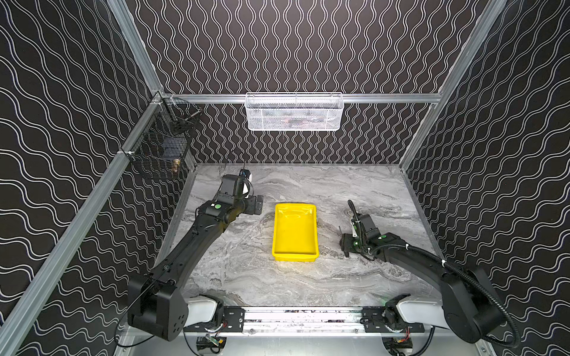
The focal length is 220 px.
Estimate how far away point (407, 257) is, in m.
0.557
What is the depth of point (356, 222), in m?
0.727
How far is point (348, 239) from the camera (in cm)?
81.5
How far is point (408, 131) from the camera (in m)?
1.103
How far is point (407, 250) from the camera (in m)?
0.573
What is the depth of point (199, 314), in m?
0.576
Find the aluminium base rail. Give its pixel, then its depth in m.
(335, 320), 0.773 m
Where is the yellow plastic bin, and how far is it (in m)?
(295, 238), 0.957 m
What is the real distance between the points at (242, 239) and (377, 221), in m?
0.609
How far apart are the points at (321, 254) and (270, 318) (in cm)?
30.3
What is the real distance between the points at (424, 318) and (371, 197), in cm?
61.0
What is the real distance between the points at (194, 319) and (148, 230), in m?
0.485
